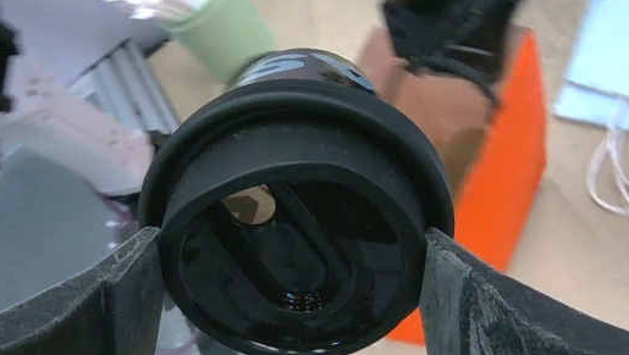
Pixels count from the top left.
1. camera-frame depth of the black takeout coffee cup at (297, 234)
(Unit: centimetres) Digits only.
14.4
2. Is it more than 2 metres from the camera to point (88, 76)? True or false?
False
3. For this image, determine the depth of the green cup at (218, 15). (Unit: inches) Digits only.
24.3
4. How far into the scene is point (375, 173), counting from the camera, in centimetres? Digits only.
12.8
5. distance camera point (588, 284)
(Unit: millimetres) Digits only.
532
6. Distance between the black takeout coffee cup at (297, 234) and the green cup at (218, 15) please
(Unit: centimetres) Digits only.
52.6
